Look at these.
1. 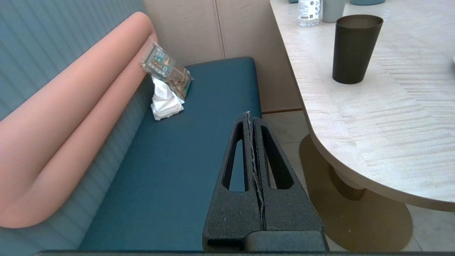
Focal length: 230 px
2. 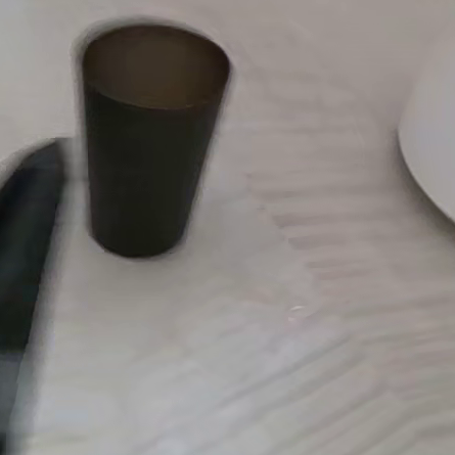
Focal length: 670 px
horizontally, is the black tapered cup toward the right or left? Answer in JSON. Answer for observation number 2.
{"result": "left"}

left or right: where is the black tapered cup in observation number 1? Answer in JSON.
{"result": "right"}

